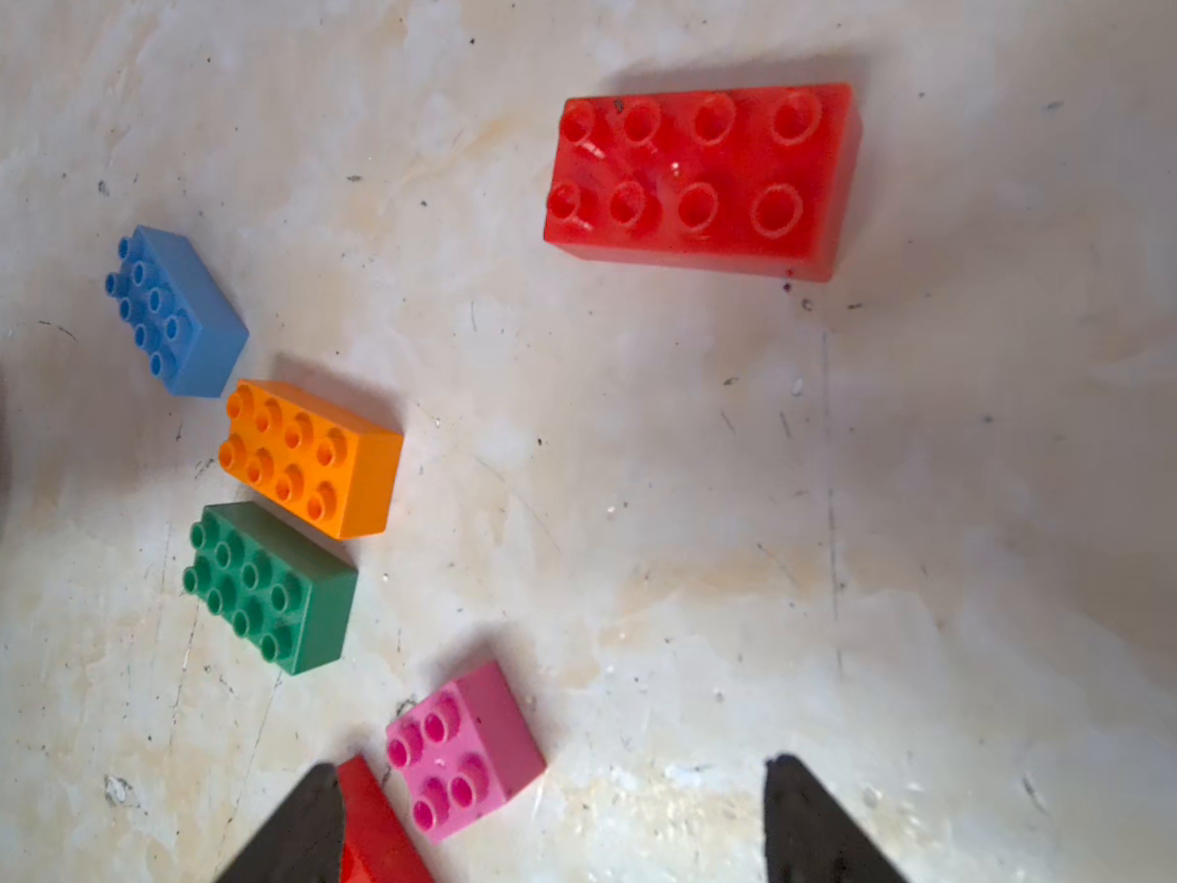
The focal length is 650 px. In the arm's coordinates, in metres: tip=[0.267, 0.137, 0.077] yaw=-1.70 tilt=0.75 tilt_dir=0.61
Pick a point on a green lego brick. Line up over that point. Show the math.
Green lego brick: at (267, 580)
Going straight down, the gripper lands at: (704, 682)
Gap right in the picture: about -0.142 m
Gap up in the picture: about 0.015 m
Picture right, in the arm's axes = (cos(yaw), sin(yaw)) = (cos(-1.70), sin(-1.70)) = (-0.129, -0.992)
Picture up, in the arm's axes = (-sin(yaw), cos(yaw)) = (0.992, -0.129)
Move = gap right * picture right + gap up * picture up = -0.142 * (-0.129, -0.992) + 0.015 * (0.992, -0.129) = (0.033, 0.139) m
Goal = tip + move = (0.267, 0.137) + (0.033, 0.139) = (0.300, 0.276) m
Length of the move = sqrt(0.033^2 + 0.139^2) = 0.143 m
Lined up to begin with (within 0.02 m)? 0.143 >= 0.02, so no
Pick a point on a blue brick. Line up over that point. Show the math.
Blue brick: at (178, 312)
Going straight down, the gripper lands at: (704, 682)
Gap right in the picture: about -0.190 m
Gap up in the picture: about 0.104 m
Picture right, in the arm's axes = (cos(yaw), sin(yaw)) = (cos(-1.70), sin(-1.70)) = (-0.129, -0.992)
Picture up, in the arm's axes = (-sin(yaw), cos(yaw)) = (0.992, -0.129)
Move = gap right * picture right + gap up * picture up = -0.190 * (-0.129, -0.992) + 0.104 * (0.992, -0.129) = (0.128, 0.175) m
Goal = tip + move = (0.267, 0.137) + (0.128, 0.175) = (0.395, 0.312) m
Length of the move = sqrt(0.128^2 + 0.175^2) = 0.217 m
Lined up to begin with (within 0.02 m)? 0.217 >= 0.02, so no
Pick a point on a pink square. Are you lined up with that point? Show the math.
Pink square: at (466, 756)
Going straight down, the gripper lands at: (704, 682)
Gap right in the picture: about -0.058 m
Gap up in the picture: about -0.023 m
Picture right, in the arm's axes = (cos(yaw), sin(yaw)) = (cos(-1.70), sin(-1.70)) = (-0.129, -0.992)
Picture up, in the arm's axes = (-sin(yaw), cos(yaw)) = (0.992, -0.129)
Move = gap right * picture right + gap up * picture up = -0.058 * (-0.129, -0.992) + (-0.023) * (0.992, -0.129) = (-0.015, 0.061) m
Goal = tip + move = (0.267, 0.137) + (-0.015, 0.061) = (0.252, 0.198) m
Length of the move = sqrt((-0.015)^2 + 0.061^2) = 0.063 m
Lined up (within 0.02 m)? 0.063 >= 0.02, so no
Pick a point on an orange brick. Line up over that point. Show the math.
Orange brick: at (306, 453)
Going straight down, the gripper lands at: (704, 682)
Gap right in the picture: about -0.122 m
Gap up in the picture: about 0.055 m
Picture right, in the arm's axes = (cos(yaw), sin(yaw)) = (cos(-1.70), sin(-1.70)) = (-0.129, -0.992)
Picture up, in the arm's axes = (-sin(yaw), cos(yaw)) = (0.992, -0.129)
Move = gap right * picture right + gap up * picture up = -0.122 * (-0.129, -0.992) + 0.055 * (0.992, -0.129) = (0.070, 0.114) m
Goal = tip + move = (0.267, 0.137) + (0.070, 0.114) = (0.337, 0.251) m
Length of the move = sqrt(0.070^2 + 0.114^2) = 0.134 m
Lined up to begin with (within 0.02 m)? 0.134 >= 0.02, so no
